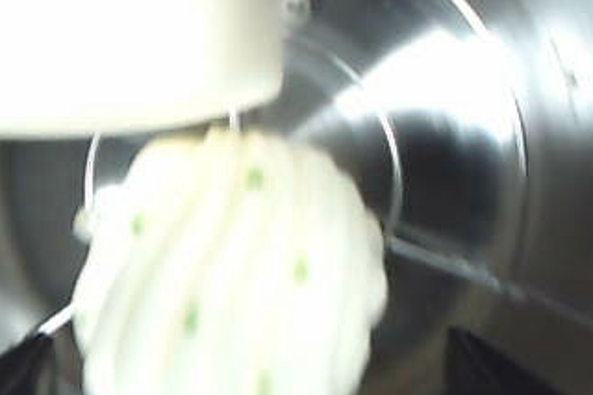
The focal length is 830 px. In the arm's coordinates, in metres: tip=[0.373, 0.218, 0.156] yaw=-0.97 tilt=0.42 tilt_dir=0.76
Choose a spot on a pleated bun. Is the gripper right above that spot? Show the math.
Pleated bun: at (230, 295)
Spot straight below the gripper: (256, 354)
Offset right in the picture ~ -0.005 m
Offset up in the picture ~ 0.009 m
Picture right, in the arm's axes = (cos(yaw), sin(yaw)) = (cos(-0.97), sin(-0.97)) = (0.565, -0.825)
Picture up, in the arm's axes = (-sin(yaw), cos(yaw)) = (0.825, 0.565)
Move = offset right * picture right + offset up * picture up = -0.005 * (0.565, -0.825) + 0.009 * (0.825, 0.565) = (0.005, 0.009) m
Goal = tip + move = (0.373, 0.218) + (0.005, 0.009) = (0.378, 0.227) m
Distance to move = sqrt(0.005**2 + 0.009**2) = 0.010 m
Lined up (within 0.02 m)? 0.010 < 0.02, so yes
